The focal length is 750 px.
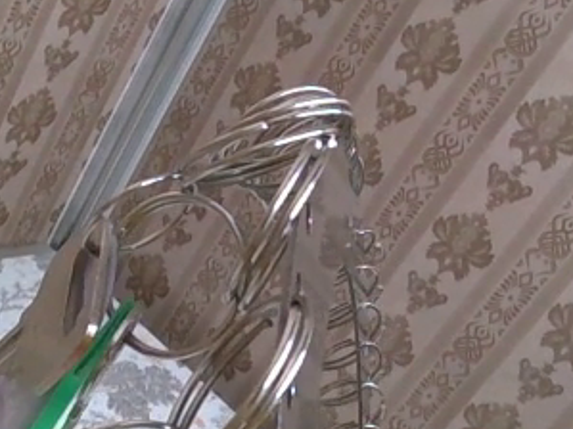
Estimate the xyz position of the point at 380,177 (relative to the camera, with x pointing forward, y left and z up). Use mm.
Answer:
(799, -98, 38)

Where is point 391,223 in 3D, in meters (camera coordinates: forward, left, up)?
(0.796, -0.110, -0.010)

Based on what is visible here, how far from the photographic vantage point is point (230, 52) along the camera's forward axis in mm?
868

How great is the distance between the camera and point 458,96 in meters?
0.763

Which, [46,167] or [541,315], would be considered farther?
[46,167]

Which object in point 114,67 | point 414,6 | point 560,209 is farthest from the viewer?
point 114,67

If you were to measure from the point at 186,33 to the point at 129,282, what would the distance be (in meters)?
0.317

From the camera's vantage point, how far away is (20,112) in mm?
771

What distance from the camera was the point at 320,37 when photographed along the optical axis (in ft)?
2.696

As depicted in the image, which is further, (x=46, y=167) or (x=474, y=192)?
(x=46, y=167)

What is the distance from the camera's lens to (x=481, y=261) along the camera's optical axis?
2.488 ft

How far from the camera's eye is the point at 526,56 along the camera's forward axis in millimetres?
736

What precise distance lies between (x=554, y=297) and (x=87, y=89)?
54.0 centimetres

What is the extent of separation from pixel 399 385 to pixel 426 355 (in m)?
0.046

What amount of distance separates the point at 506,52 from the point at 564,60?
53mm

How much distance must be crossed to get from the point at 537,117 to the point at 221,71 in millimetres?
352

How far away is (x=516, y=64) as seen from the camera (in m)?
0.739

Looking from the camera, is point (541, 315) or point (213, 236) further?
point (213, 236)

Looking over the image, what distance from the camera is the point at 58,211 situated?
0.936m

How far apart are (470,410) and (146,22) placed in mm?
549

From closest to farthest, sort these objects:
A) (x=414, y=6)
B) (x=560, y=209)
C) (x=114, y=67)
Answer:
1. (x=560, y=209)
2. (x=414, y=6)
3. (x=114, y=67)

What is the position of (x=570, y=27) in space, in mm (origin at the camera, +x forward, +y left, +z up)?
(718, -262, 171)

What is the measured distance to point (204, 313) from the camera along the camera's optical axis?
901mm
